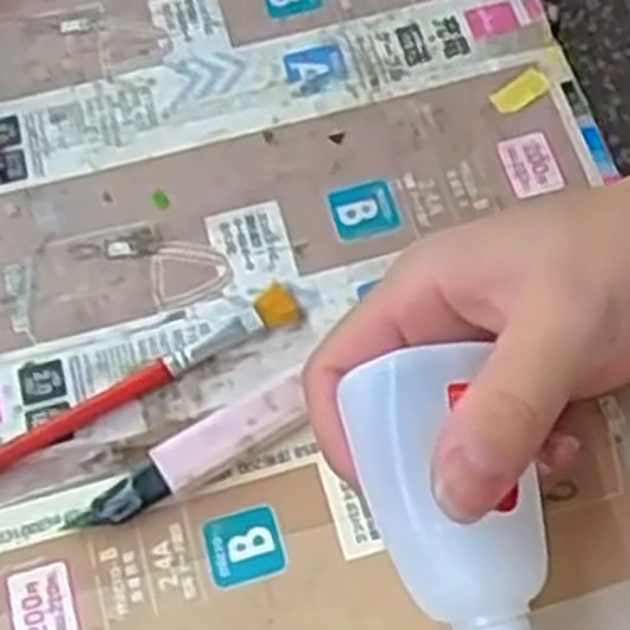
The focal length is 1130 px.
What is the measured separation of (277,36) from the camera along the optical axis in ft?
1.306

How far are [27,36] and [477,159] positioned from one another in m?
0.162

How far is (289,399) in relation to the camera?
316 millimetres

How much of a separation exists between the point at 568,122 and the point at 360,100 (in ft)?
0.226

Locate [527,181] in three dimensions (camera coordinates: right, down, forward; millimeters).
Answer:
(68, -42, 361)

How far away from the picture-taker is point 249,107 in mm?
384

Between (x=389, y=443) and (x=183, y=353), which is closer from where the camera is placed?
(x=389, y=443)

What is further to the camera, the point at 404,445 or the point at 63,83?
the point at 63,83

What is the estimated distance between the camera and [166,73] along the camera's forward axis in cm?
39.5

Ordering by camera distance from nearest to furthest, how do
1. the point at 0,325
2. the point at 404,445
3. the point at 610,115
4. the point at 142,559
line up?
1. the point at 404,445
2. the point at 142,559
3. the point at 0,325
4. the point at 610,115

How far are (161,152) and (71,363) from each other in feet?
0.261

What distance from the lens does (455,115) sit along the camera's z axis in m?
0.375

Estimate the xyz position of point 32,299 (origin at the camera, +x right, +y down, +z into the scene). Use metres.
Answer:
(-0.085, -0.004, 0.355)

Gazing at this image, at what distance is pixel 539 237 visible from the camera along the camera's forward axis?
26.2 cm

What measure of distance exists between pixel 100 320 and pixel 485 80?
0.487ft

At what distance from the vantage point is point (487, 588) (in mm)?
243

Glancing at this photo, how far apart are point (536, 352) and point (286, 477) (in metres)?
0.099

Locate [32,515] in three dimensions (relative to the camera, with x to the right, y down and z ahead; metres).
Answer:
(-0.078, 0.056, 0.316)

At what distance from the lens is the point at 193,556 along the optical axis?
30.5 cm

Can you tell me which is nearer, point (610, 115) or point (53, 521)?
point (53, 521)

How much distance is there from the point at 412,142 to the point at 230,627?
16.7cm

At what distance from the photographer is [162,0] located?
41.0 centimetres

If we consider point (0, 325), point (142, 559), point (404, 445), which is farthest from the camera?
point (0, 325)
